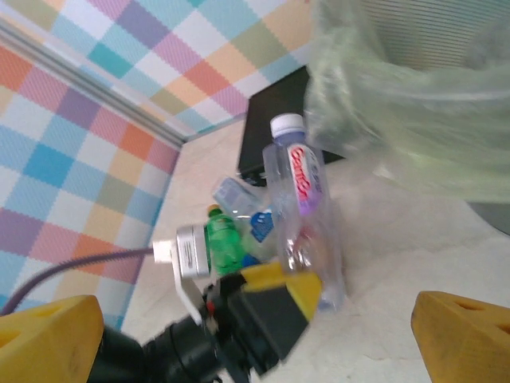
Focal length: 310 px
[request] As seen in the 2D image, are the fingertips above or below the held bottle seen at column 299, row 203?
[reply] below
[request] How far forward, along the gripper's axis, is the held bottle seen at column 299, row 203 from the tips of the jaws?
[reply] 6.8 in
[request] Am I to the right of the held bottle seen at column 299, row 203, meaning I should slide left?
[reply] no
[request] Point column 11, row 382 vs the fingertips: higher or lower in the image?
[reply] lower
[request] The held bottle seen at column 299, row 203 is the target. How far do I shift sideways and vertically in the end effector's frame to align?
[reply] 1.5 in right / 2.2 in down
